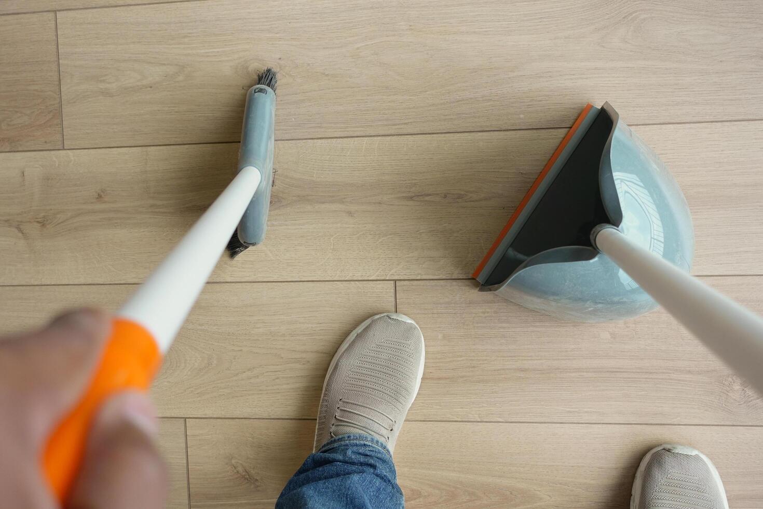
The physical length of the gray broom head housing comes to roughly 210 millimeters.
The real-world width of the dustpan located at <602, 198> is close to 217 millimeters.
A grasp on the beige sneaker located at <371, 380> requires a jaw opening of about 111 millimeters.
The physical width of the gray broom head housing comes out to 37 millimeters.
